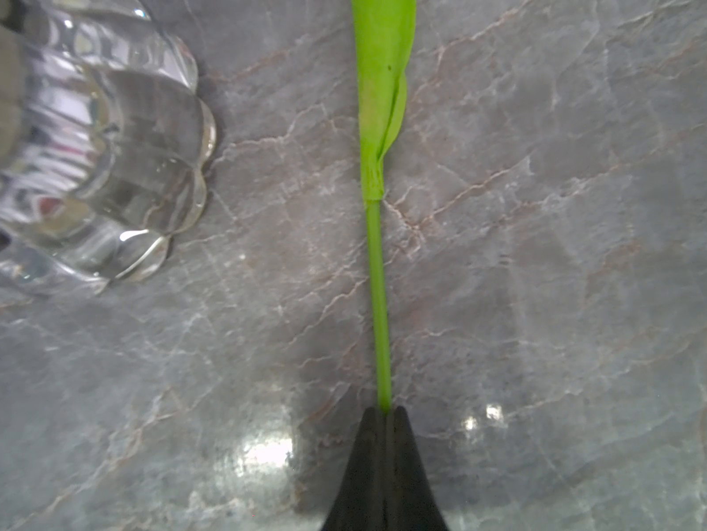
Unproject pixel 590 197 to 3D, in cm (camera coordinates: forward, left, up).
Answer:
(9.1, -7.9, 2.1)

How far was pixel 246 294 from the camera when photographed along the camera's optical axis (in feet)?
0.33

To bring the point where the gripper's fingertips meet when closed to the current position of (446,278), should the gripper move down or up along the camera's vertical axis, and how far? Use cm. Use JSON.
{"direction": "up", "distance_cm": 4.5}

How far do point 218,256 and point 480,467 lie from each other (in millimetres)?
108

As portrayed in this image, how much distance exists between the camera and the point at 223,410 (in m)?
0.10

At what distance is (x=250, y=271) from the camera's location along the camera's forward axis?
0.328 feet

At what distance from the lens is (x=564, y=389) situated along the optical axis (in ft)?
0.31

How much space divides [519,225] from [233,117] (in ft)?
0.32

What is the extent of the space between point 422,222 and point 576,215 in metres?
0.05

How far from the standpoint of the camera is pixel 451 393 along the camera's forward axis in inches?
3.80

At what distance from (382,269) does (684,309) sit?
102 millimetres

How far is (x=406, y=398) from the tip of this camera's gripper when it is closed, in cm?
1.1

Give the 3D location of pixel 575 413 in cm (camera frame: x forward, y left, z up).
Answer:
(9.4, -7.4, -4.6)

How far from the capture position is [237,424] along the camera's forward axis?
0.335ft

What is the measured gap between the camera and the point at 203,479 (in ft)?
0.34

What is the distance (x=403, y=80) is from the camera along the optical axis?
9.1 cm

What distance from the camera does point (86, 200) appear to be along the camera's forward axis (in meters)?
0.09

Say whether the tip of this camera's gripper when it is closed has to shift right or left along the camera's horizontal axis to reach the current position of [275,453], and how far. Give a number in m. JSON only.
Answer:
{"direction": "left", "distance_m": 0.035}

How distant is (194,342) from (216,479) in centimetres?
4.2

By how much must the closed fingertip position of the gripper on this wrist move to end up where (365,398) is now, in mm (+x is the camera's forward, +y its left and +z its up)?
(3, 5, 8)

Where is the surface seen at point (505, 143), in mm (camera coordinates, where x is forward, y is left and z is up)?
(93, -50, 37)
